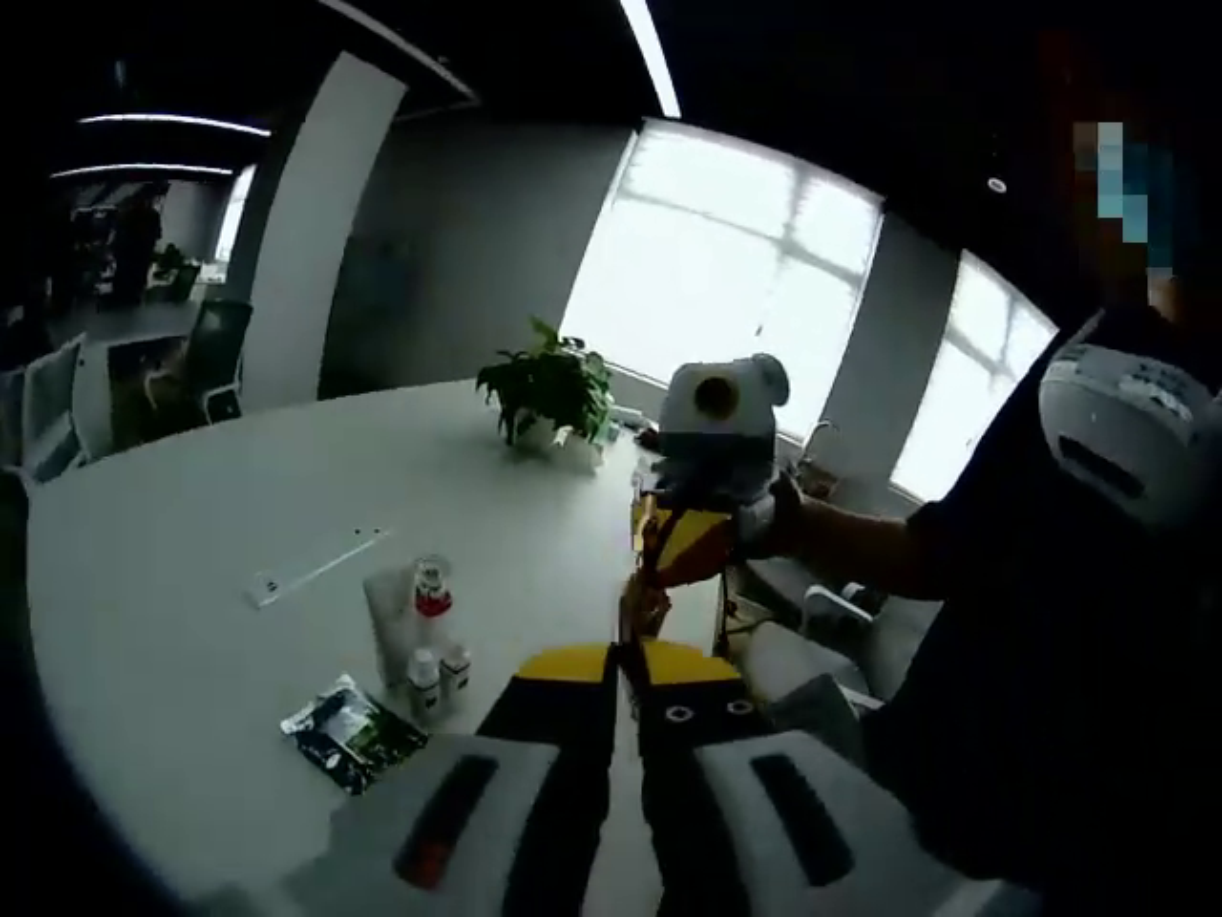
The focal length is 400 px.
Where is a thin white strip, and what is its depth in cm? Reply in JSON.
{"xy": [316, 566], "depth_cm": 45.8}
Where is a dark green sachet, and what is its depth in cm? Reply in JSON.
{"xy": [352, 730], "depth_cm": 27.5}
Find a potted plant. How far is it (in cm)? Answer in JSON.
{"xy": [552, 390], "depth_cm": 106.3}
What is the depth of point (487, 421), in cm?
129.1
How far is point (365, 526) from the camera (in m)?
0.593
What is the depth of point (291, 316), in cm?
192.5
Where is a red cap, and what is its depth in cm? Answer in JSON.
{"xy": [434, 604], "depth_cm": 35.8}
